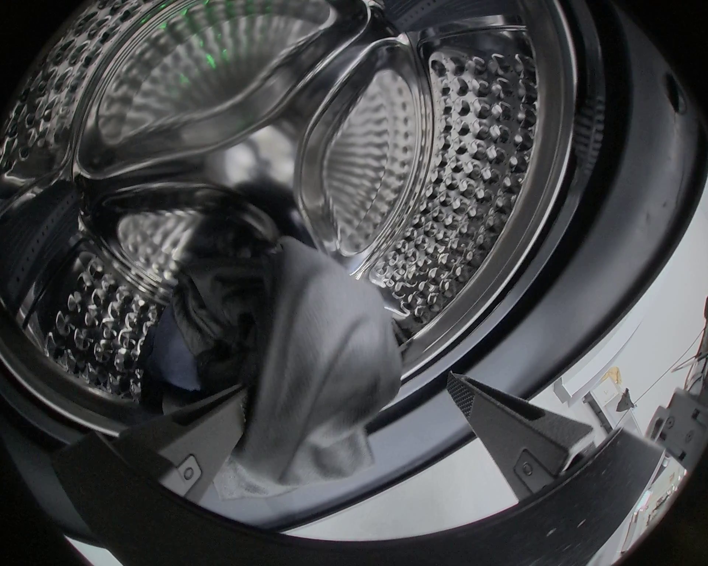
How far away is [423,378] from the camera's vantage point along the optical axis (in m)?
0.154

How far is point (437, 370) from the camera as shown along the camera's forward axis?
15.0 cm

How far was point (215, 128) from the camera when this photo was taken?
11.7 centimetres
